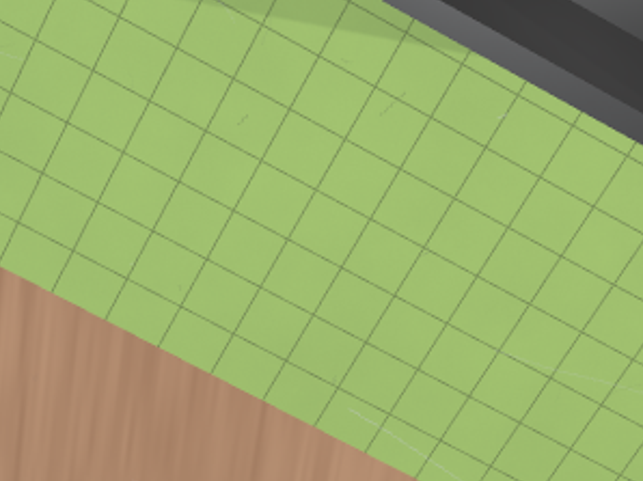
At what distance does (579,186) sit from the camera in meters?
0.347

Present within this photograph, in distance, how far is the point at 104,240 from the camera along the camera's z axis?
1.214 feet

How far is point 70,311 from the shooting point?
1.249 ft

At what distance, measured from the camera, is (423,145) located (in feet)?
1.141

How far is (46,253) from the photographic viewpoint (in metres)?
0.374

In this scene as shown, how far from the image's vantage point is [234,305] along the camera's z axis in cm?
37.3

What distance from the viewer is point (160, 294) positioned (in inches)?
14.75

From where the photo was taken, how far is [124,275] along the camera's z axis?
374 millimetres

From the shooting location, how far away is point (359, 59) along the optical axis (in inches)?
13.40
